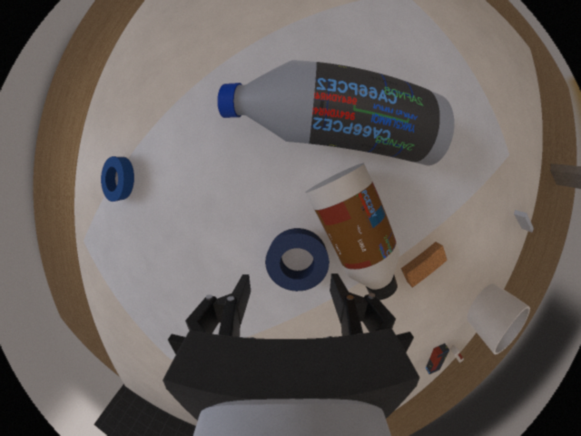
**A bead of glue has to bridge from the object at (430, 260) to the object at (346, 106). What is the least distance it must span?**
approximately 9 centimetres

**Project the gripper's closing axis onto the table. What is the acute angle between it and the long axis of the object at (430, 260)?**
approximately 35°

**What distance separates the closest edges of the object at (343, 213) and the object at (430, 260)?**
approximately 2 centimetres

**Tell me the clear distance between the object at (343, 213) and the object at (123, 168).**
approximately 21 centimetres

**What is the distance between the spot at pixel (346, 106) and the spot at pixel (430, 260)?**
approximately 18 centimetres

